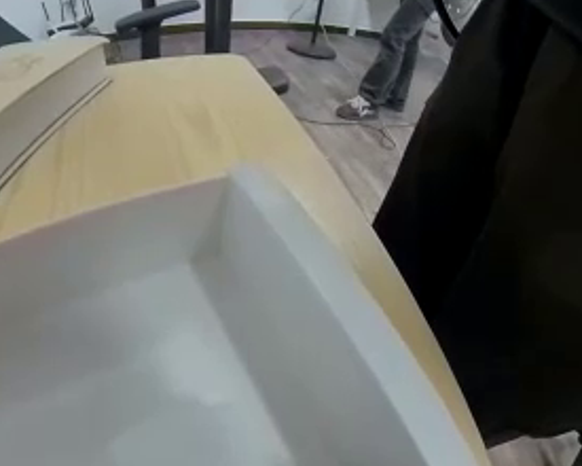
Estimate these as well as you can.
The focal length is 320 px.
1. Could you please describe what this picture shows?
A white open box or tray sits on a light wooden table, with black fabric at the right and a person's legs in jeans visible in the background.
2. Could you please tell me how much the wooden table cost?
I'm sorry, but the photo can't tell me its price.
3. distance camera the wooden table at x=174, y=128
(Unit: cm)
28.2
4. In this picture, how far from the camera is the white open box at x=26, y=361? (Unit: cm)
11.4
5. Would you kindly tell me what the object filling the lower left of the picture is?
A white open box or tray.
